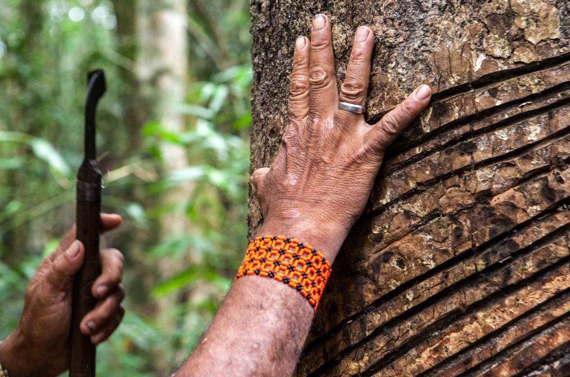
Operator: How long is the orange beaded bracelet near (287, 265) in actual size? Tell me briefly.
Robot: Around 7.1 cm, longest side.
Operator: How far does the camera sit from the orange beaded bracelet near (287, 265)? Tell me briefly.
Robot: 63.8 cm.
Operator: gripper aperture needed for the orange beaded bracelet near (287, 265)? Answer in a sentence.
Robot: That'd be about 3.7 cm.
